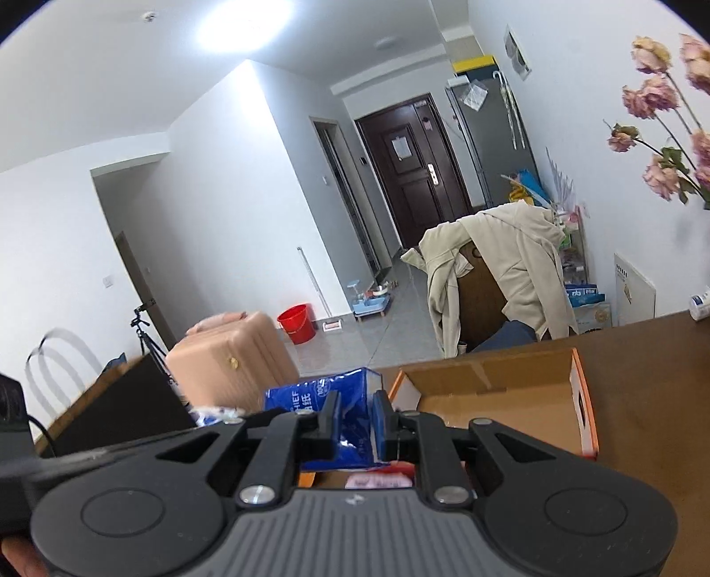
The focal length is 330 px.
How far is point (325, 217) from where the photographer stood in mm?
2984

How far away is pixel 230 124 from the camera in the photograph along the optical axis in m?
2.524

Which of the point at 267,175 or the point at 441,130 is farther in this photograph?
the point at 441,130

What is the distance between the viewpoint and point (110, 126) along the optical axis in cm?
197.2

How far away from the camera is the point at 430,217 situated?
14.923ft

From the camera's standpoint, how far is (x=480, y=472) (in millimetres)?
75

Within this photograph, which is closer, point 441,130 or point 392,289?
point 392,289

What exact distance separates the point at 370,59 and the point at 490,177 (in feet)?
7.418

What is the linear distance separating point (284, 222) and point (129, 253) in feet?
8.608

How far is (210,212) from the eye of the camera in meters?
3.037

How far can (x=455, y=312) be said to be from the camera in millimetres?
1143

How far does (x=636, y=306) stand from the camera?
985mm

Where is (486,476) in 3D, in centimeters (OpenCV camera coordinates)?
(3.2, 3.8, 7.1)

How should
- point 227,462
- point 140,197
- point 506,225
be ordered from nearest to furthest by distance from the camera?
point 227,462 < point 506,225 < point 140,197

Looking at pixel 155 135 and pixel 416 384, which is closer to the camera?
pixel 416 384

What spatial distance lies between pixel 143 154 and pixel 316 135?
1.874 m

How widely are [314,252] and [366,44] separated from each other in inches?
96.20

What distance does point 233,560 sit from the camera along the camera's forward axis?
0.037m

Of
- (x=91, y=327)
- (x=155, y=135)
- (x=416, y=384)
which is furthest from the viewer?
(x=155, y=135)

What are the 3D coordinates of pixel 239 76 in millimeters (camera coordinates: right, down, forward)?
(-1070, -2232, 2261)

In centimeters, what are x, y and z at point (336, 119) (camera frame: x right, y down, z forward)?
(-26.8, -257.6, 366.9)

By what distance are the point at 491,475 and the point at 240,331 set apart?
0.675 meters

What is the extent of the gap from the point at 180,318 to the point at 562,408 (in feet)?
14.370
